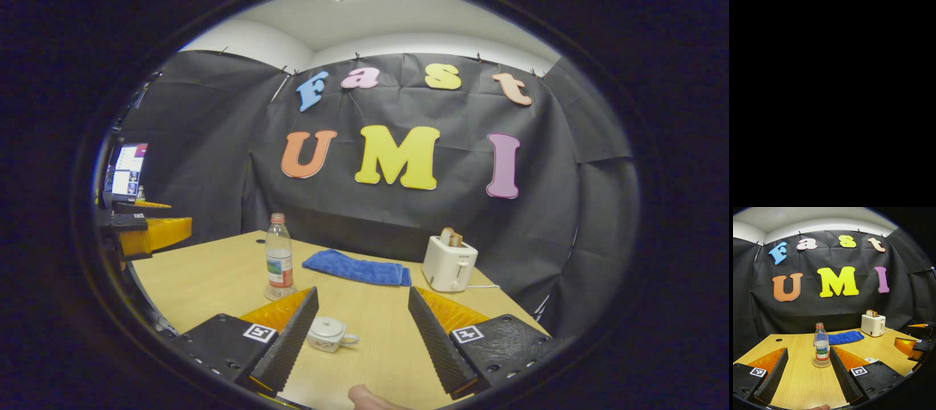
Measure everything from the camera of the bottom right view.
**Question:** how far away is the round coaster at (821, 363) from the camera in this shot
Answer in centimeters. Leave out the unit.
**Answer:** 32

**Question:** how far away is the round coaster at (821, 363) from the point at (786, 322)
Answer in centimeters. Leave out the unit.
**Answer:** 54

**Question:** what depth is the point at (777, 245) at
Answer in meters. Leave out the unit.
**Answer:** 0.67

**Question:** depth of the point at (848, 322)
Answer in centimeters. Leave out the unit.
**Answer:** 79

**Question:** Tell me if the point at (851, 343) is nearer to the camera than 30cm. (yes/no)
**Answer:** No.

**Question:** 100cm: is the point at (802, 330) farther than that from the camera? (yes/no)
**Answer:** No.

